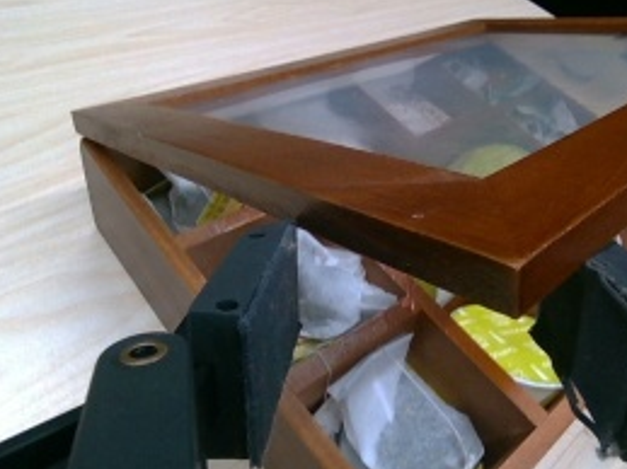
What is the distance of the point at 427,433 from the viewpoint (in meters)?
0.171

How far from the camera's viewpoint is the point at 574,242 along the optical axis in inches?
2.83

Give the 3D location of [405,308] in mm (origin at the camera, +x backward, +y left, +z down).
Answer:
(-184, -33, 26)

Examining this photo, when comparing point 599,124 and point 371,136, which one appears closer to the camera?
point 599,124

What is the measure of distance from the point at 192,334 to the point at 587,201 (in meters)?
0.062

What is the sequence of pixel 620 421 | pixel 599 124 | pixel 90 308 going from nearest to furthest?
pixel 620 421 → pixel 599 124 → pixel 90 308

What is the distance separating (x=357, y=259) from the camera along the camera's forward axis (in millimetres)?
200

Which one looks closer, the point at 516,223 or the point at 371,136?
the point at 516,223

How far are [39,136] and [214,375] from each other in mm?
252

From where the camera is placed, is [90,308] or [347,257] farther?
[90,308]

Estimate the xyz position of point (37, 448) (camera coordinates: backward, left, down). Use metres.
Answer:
(-0.069, 0.034, 0.026)

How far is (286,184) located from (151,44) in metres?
0.301

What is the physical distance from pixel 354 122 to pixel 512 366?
104 mm

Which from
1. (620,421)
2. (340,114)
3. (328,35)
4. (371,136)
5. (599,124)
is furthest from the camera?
(328,35)

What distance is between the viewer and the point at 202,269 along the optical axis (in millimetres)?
199

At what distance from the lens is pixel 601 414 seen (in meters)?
0.077

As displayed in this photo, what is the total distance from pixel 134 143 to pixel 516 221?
0.144 metres

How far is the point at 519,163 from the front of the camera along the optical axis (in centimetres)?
9.9

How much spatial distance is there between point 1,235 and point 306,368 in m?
0.156

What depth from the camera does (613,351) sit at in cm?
7.4

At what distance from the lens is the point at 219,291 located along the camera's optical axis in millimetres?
80

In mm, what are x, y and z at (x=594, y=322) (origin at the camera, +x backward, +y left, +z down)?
(-79, -45, 14)

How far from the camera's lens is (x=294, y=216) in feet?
0.329
